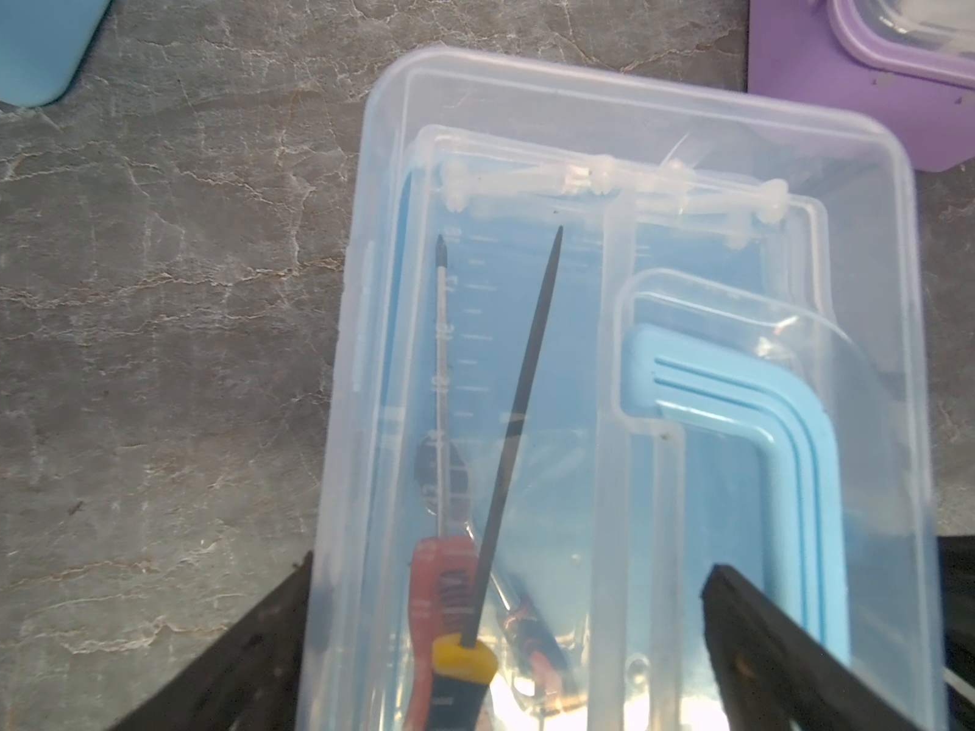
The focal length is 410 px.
alignment move for the lid at (906,41)?
Options: left 17.6 cm, then up 12.4 cm | right 17.6 cm, then down 12.4 cm | right 17.6 cm, then up 12.4 cm | left 17.6 cm, then down 12.4 cm
right 17.6 cm, then up 12.4 cm
How far forward, along the gripper's axis, is the lid at (906,41) from the tips of the jaws?
Options: 2.3 cm | 15.3 cm | 4.4 cm | 8.2 cm
15.3 cm
